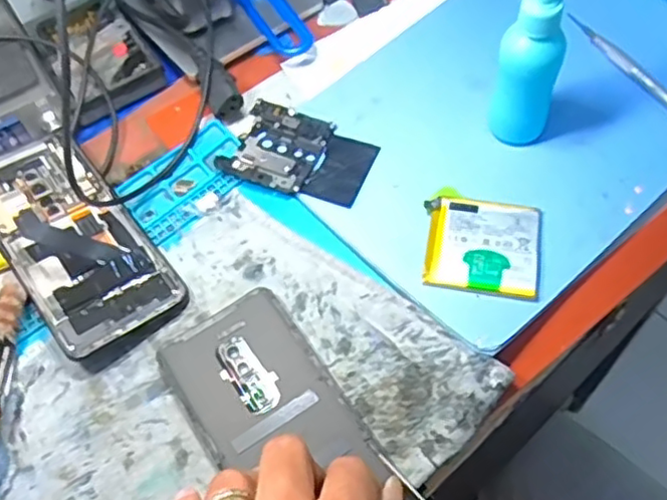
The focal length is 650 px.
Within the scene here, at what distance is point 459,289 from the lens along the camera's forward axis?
355 millimetres

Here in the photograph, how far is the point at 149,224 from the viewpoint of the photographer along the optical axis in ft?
1.322

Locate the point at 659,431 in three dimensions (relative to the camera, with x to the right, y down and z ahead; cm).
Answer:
(59.8, 33.2, 118.9)

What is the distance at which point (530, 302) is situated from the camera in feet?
1.147

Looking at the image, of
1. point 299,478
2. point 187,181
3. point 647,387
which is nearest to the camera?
point 299,478

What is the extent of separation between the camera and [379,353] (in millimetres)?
344

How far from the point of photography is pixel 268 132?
0.426 meters

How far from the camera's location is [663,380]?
1.186 metres

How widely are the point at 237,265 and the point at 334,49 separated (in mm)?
184

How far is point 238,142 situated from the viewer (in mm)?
425

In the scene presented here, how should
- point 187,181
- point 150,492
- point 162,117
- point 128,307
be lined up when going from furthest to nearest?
1. point 162,117
2. point 187,181
3. point 128,307
4. point 150,492

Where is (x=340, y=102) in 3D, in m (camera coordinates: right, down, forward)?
(0.004, -0.099, 0.437)

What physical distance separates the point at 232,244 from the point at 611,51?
11.18 inches

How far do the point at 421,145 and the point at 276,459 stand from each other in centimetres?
22.7

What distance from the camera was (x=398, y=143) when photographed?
41.6cm

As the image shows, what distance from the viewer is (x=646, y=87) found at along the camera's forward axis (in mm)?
420

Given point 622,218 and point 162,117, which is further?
point 162,117

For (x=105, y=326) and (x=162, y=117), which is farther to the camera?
(x=162, y=117)

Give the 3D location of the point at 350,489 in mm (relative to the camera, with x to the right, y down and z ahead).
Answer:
(6, 90, 245)

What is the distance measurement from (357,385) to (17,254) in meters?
0.209

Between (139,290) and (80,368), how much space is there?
53 millimetres

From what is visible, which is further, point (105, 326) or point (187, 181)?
point (187, 181)

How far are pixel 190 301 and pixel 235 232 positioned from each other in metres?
0.050
